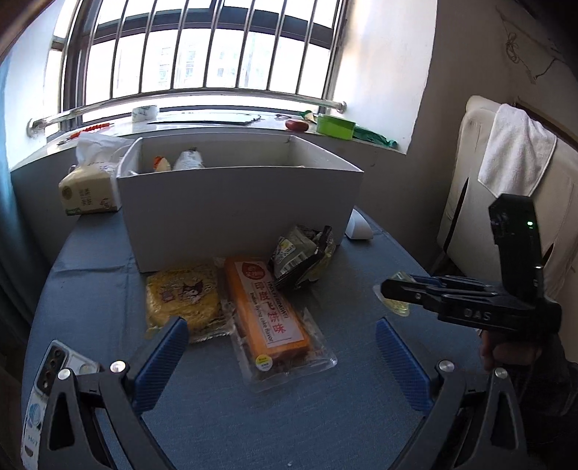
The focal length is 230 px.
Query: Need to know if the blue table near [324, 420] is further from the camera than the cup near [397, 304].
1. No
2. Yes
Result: 1.
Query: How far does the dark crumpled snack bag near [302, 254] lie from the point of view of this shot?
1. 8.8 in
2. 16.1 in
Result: 1.
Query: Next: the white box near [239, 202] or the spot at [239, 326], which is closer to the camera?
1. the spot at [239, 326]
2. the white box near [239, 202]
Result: 1.
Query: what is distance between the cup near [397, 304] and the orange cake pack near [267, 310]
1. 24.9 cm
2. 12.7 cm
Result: 2.
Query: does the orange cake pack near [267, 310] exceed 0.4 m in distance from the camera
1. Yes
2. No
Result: 2.
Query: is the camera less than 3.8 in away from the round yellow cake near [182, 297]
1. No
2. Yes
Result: 1.
